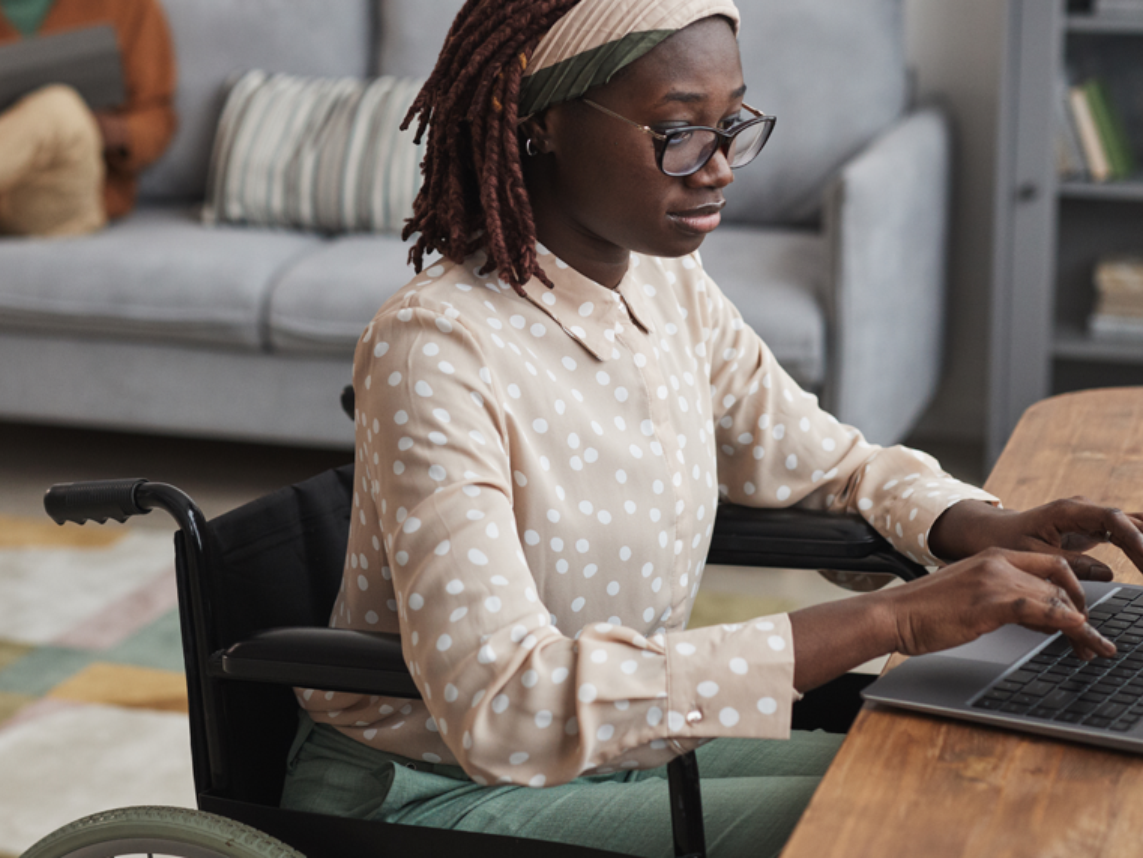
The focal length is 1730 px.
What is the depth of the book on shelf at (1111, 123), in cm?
329.9
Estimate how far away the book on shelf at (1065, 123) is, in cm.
328.9
